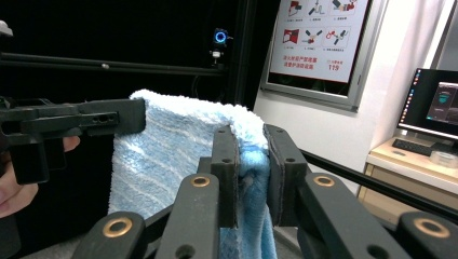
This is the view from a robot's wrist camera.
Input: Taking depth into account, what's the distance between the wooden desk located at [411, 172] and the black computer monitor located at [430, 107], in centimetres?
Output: 50.2
